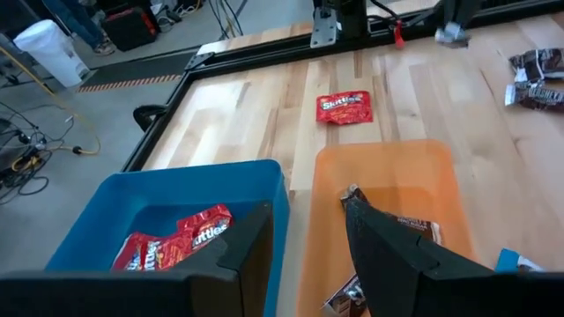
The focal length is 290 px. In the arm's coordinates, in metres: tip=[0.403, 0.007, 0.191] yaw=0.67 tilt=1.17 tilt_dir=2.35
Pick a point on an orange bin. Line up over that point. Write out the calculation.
Orange bin: pixel (387, 184)
Going straight down, the gripper lands: below the picture
Gap right in the picture ≈ 0.064 m
Gap up in the picture ≈ 0.155 m
Picture right, in the arm's axes = (cos(yaw), sin(yaw)) = (cos(0.67), sin(0.67)) = (0.784, 0.621)
Picture up, in the arm's axes = (-sin(yaw), cos(yaw)) = (-0.621, 0.784)
Move = gap right × picture right + gap up × picture up = 0.064 × (0.784, 0.621) + 0.155 × (-0.621, 0.784) = (-0.046, 0.161) m
Goal = tip + move = (0.403, 0.007) + (-0.046, 0.161) = (0.357, 0.168) m
Length of the move = √((-0.046)² + 0.161²) = 0.167 m
Already lined up (within 0.02 m)? 0.167 ≥ 0.02, so no
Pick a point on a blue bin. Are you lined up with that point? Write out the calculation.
Blue bin: pixel (159, 219)
Going straight down, the gripper lands: below the picture
Gap right in the picture ≈ -0.242 m
Gap up in the picture ≈ 0.163 m
Picture right, in the arm's axes = (cos(yaw), sin(yaw)) = (cos(0.67), sin(0.67)) = (0.784, 0.621)
Picture up, in the arm's axes = (-sin(yaw), cos(yaw)) = (-0.621, 0.784)
Move = gap right × picture right + gap up × picture up = -0.242 × (0.784, 0.621) + 0.163 × (-0.621, 0.784) = (-0.291, -0.022) m
Goal = tip + move = (0.403, 0.007) + (-0.291, -0.022) = (0.112, -0.015) m
Length of the move = √((-0.291)² + (-0.022)²) = 0.292 m
Lined up (within 0.02 m)? 0.292 ≥ 0.02, so no
